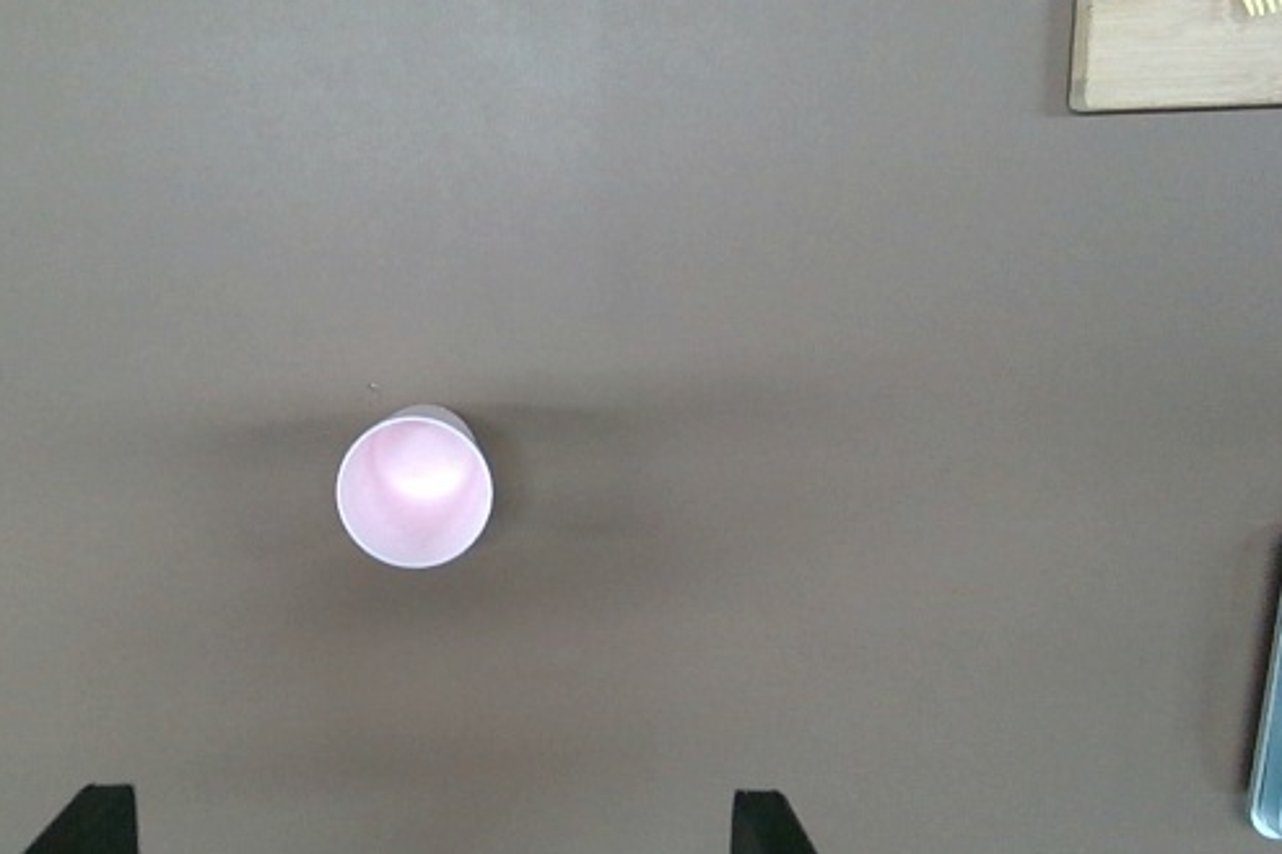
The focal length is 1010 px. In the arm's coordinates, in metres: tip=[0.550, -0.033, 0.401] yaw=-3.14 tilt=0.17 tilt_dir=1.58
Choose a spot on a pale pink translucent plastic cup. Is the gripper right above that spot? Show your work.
Pale pink translucent plastic cup: pixel (411, 486)
Where the gripper would land: (483, 357)
Offset right in the image ≈ -0.041 m
Offset up in the image ≈ -0.067 m
Image right, in the arm's axes = (cos(yaw), sin(yaw)) = (cos(-3.14), sin(-3.14)) = (-1.000, -0.002)
Image up, in the arm's axes = (-sin(yaw), cos(yaw)) = (0.002, -1.000)
Move = offset right × image right + offset up × image up = -0.041 × (-1.000, -0.002) + (-0.067) × (0.002, -1.000) = (0.041, 0.067) m
New position = tip + move = (0.550, -0.033) + (0.041, 0.067) = (0.591, 0.034) m
Distance to move = √(0.041² + 0.067²) = 0.079 m
Lined up (within 0.02 m)? 0.079 ≥ 0.02, so no
